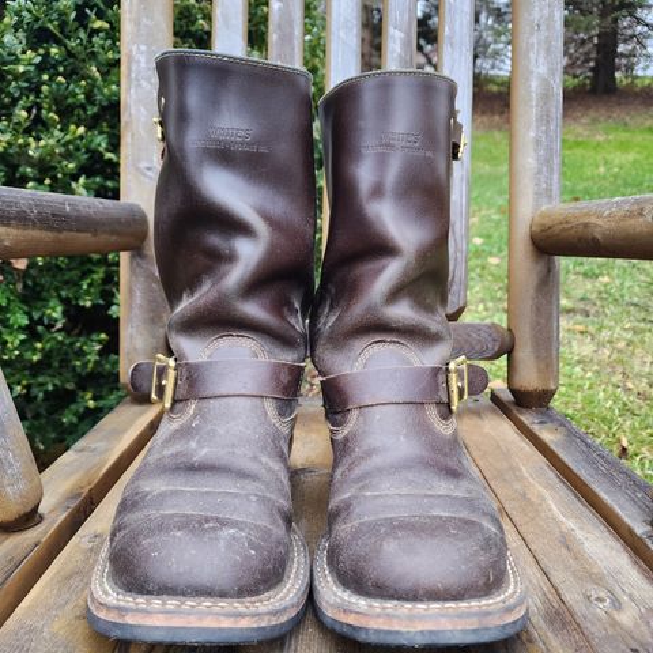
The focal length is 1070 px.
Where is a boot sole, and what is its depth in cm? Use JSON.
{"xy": [199, 610], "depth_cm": 54.4}
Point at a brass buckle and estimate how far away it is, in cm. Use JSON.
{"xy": [457, 382], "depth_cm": 67.7}
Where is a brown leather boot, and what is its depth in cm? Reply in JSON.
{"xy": [219, 365], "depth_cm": 65.4}
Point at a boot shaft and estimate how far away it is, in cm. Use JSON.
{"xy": [234, 200], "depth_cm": 68.1}
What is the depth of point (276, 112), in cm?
69.1
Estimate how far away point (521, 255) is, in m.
0.929
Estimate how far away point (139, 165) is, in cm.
93.5
